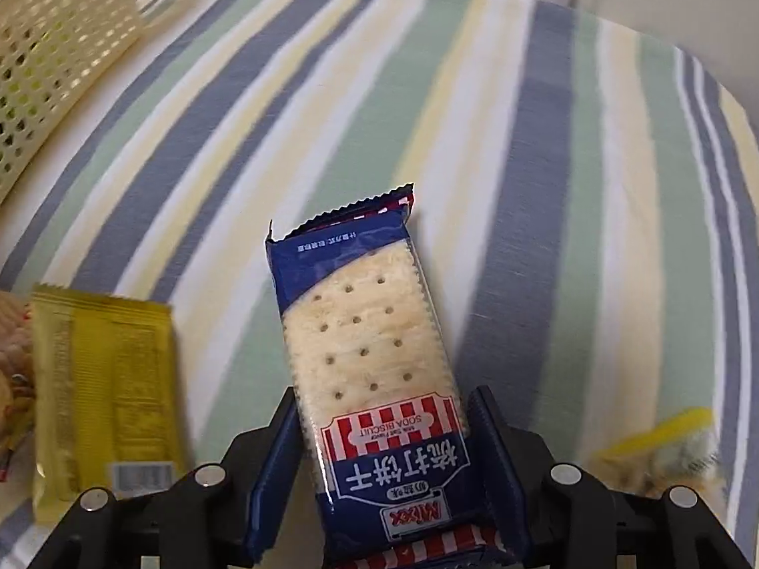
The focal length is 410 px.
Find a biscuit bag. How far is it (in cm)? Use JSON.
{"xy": [398, 487], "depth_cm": 9.7}
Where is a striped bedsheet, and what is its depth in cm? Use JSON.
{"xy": [624, 259], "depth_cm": 14.9}
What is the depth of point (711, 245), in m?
0.15
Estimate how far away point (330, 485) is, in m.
0.10
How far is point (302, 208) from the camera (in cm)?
15.8
